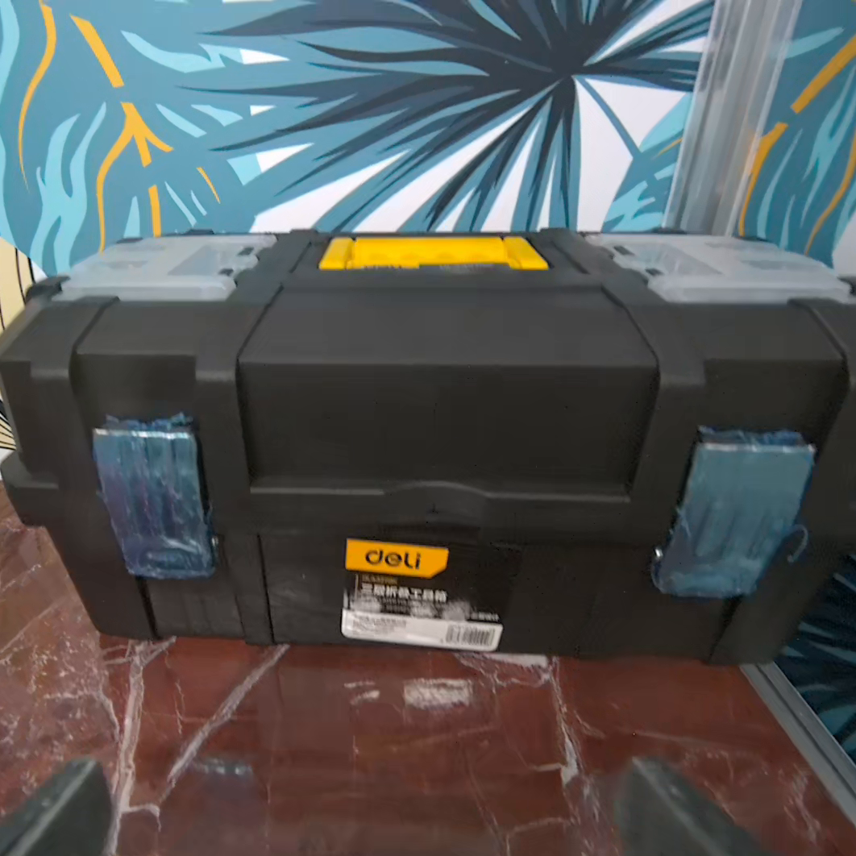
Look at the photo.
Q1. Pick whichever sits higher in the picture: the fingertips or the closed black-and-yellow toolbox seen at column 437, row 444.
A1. The closed black-and-yellow toolbox seen at column 437, row 444.

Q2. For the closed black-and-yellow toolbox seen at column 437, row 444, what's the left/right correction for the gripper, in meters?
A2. Right: 0.031 meters.

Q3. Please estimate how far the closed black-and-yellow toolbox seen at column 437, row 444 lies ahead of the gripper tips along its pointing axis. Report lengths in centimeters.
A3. About 15.4 centimeters.

